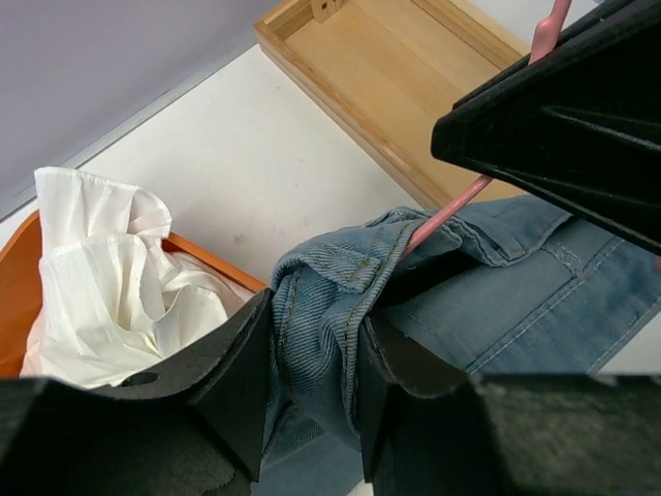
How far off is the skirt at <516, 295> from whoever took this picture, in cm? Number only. 19.6
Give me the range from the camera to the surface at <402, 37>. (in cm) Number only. 60.7
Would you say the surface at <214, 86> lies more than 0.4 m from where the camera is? yes
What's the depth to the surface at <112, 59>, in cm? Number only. 56.0
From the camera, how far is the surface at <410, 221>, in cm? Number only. 15.3
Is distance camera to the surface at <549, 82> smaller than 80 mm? no
